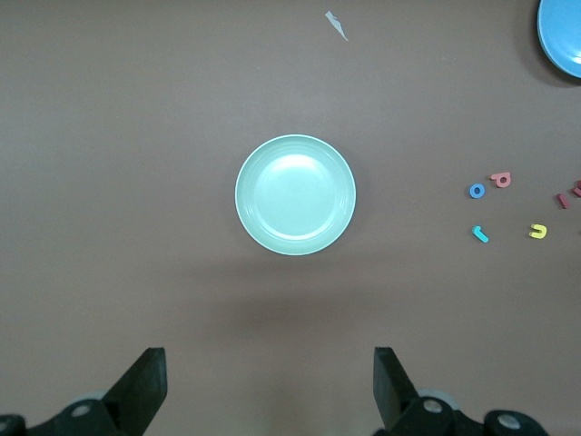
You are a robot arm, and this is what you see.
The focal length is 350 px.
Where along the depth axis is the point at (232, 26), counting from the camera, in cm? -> 56.3 cm
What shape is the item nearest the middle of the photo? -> Round
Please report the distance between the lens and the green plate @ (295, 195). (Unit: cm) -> 59.7 cm
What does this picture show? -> A plain grey-brown surface seen from above holds a mint plate, part of a blue dish and some small colourful letter-like pieces, with dark gripper parts at the bottom edge.
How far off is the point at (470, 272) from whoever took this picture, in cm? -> 61.8 cm
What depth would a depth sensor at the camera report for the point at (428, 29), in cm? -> 56.4 cm
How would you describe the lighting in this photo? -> The lighting is soft and fairly even, with gentle shadows and some glossy reflections.
